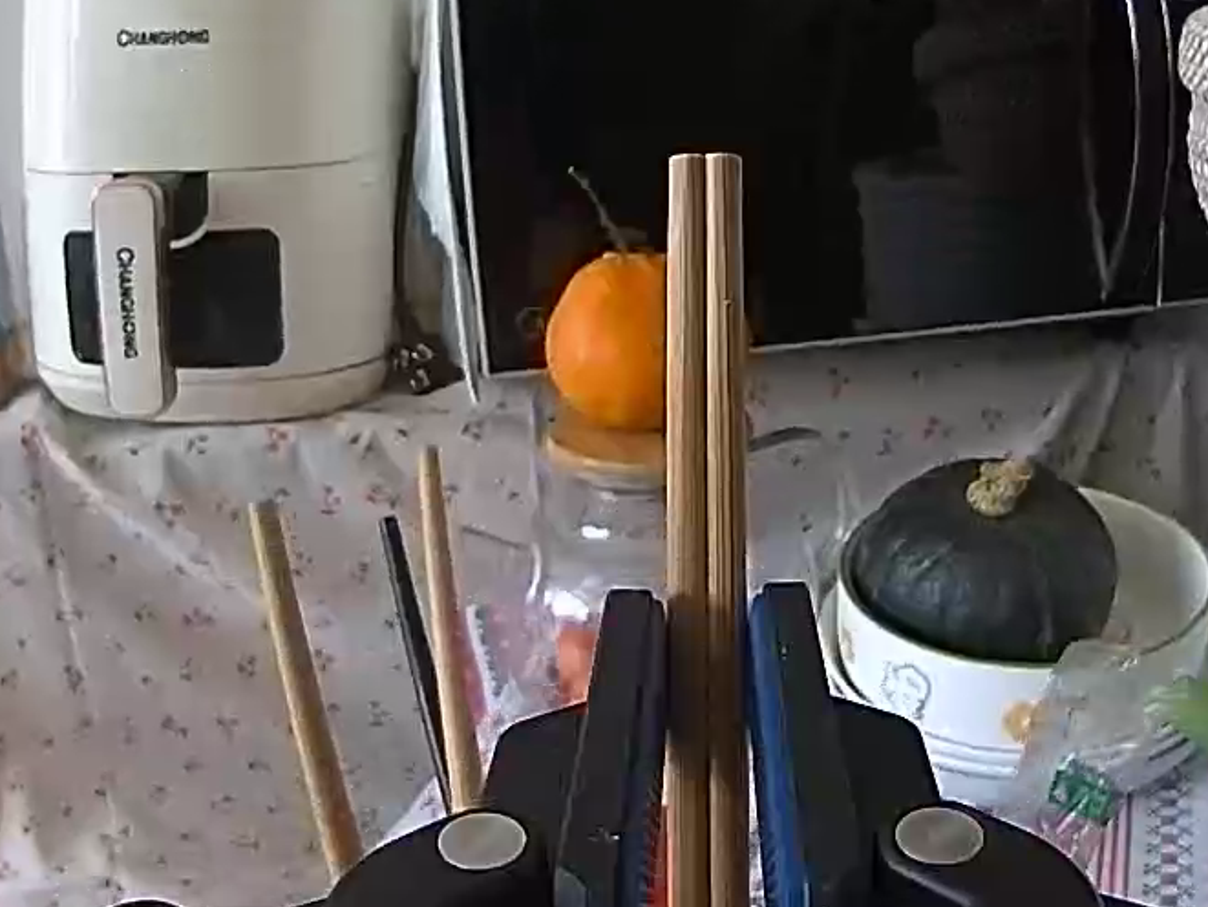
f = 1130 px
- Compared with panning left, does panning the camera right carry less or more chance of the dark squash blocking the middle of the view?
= more
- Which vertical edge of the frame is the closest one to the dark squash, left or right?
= right
